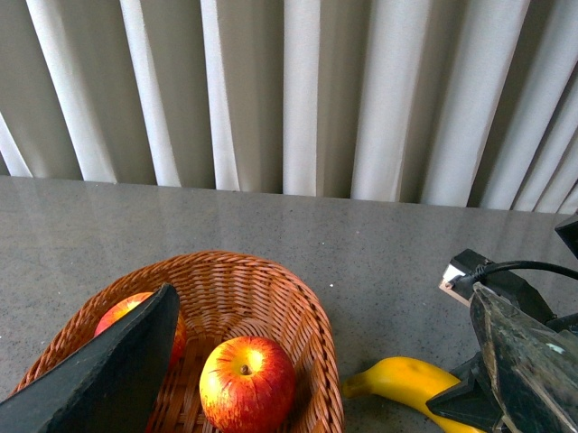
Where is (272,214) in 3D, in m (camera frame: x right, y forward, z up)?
(-0.028, 0.629, 0.012)

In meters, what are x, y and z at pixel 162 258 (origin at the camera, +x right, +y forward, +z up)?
(-0.183, 0.521, -0.054)

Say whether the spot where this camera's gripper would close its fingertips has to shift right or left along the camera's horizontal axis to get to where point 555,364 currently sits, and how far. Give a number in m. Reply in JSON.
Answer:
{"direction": "right", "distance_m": 0.044}

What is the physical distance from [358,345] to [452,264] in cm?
16.7

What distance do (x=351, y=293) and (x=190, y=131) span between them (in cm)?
42.8

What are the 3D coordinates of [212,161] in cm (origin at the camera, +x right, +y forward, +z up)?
(-15.2, 72.2, 12.1)

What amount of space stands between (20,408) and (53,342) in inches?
11.83

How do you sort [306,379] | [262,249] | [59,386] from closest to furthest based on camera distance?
[59,386]
[306,379]
[262,249]

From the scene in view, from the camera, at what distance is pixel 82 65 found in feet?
1.931

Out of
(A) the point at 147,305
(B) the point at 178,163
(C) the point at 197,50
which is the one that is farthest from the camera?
(B) the point at 178,163

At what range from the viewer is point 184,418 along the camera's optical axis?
0.982ft

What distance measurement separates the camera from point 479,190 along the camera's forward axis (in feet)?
2.180

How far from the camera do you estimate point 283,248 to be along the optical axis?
54.0 cm

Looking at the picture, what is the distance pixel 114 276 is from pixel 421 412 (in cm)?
40.3

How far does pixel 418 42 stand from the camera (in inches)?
20.33

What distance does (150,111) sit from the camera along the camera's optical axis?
2.033 feet

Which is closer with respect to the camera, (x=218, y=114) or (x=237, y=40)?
(x=237, y=40)

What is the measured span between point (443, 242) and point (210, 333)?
1.245 ft

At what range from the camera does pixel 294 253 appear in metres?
0.530

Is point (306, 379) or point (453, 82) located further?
point (453, 82)

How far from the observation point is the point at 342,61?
56.9cm

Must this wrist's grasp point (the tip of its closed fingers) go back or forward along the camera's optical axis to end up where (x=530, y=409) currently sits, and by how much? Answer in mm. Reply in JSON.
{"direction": "back", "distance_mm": 25}

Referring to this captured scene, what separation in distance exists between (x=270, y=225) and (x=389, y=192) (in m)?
0.234

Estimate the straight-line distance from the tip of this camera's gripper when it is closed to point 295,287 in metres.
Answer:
0.255

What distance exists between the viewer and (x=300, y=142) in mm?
625

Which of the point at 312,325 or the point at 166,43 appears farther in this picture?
the point at 166,43

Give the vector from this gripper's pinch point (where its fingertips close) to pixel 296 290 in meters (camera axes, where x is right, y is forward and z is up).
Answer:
(-0.001, 0.248, -0.046)
